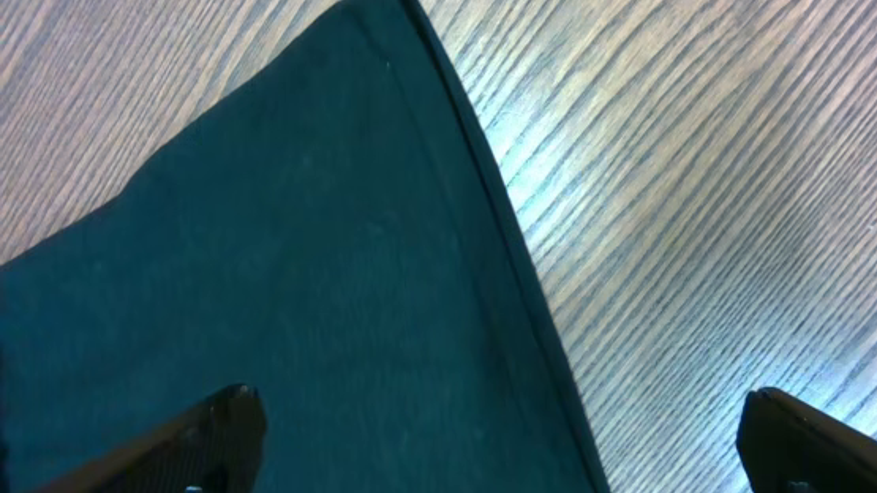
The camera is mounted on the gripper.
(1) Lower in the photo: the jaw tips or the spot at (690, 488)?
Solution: In the photo, the spot at (690, 488) appears lower than the jaw tips.
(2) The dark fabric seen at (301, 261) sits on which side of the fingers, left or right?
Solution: My answer: left.
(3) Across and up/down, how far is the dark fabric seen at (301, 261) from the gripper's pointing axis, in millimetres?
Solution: Move 88 mm left and 36 mm down.
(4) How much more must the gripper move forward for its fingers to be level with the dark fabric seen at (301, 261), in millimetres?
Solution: 124 mm forward.
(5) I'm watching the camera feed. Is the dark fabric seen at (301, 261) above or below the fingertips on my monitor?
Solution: The dark fabric seen at (301, 261) appears above the fingertips in the 2D image.
